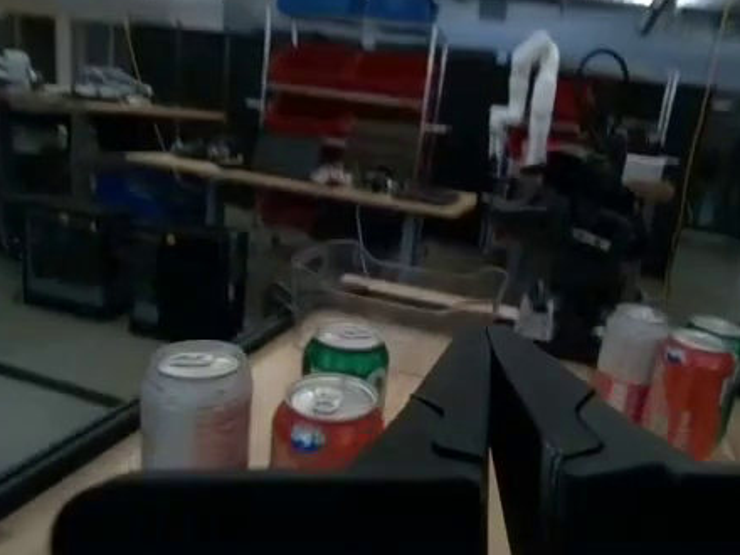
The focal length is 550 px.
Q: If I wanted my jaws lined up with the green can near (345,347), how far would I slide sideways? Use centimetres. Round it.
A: 7 to the left
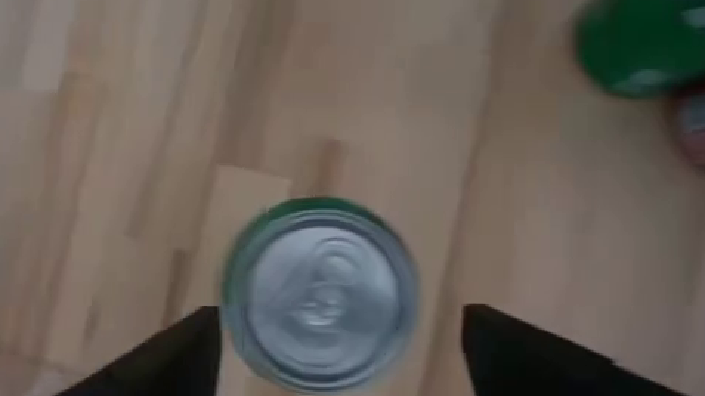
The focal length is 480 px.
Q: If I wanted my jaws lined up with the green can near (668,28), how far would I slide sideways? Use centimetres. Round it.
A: 15 to the right
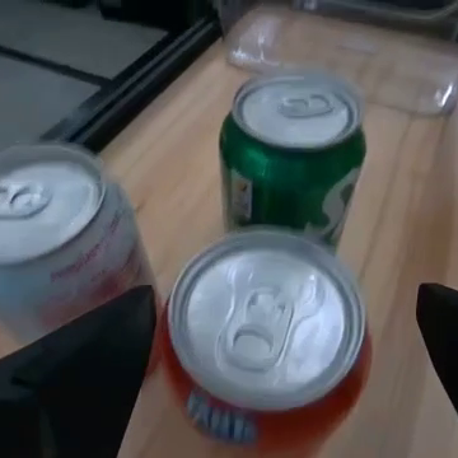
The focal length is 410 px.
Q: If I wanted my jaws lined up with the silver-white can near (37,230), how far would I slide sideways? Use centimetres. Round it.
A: 8 to the left
